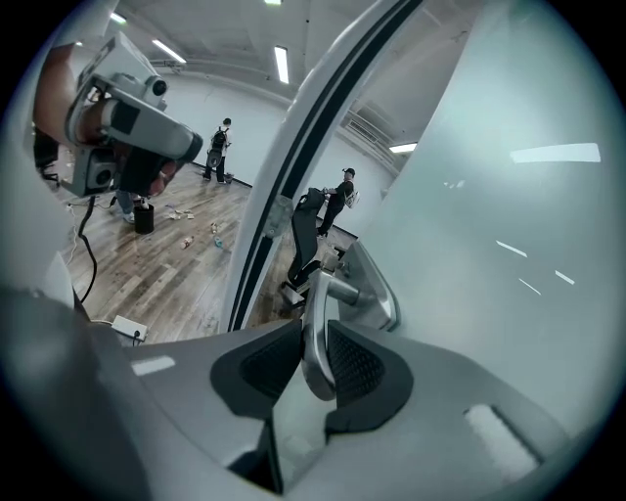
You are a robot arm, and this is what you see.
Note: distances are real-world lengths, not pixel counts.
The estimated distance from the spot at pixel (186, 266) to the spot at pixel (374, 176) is 4.44 m.
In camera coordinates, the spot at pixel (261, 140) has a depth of 3.11 m.
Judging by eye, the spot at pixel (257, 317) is 1.10 m from the camera.
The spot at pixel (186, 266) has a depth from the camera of 1.06 m.
